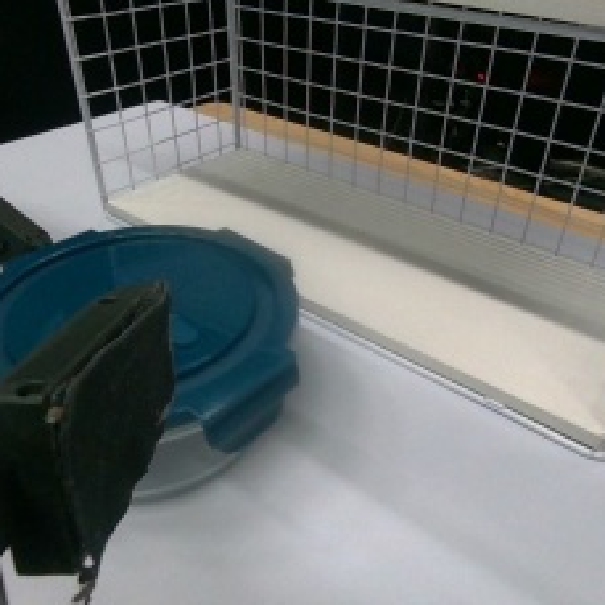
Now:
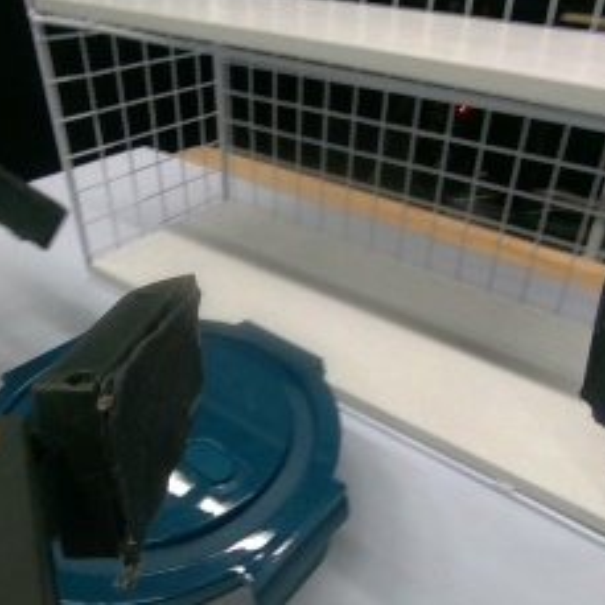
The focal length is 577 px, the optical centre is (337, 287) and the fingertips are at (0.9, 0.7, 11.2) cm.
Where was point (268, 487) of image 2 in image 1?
[225, 354]
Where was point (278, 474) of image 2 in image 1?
[236, 344]
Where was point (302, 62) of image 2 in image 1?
out of view
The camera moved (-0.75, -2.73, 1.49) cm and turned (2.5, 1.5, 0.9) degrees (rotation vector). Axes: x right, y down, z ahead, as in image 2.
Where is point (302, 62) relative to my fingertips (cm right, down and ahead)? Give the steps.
Match in image 1: out of view, so can't triangulate
Estimated depth ≈ 25.6 cm
Right of the camera = (x - centre x) × depth / focal length = (302 - 337) × 25.6 / 577 = -1.6 cm
Down from the camera = (y - centre y) × depth / focal length = (62 - 287) × 25.6 / 577 = -10.0 cm
Offset = (right, down, depth) - fingertips = (-1.6, -10.0, 25.6) - (0.9, 0.7, 11.2) = (-2.5, -10.7, 14.4) cm
Would the fingertips close on that exact spot? no
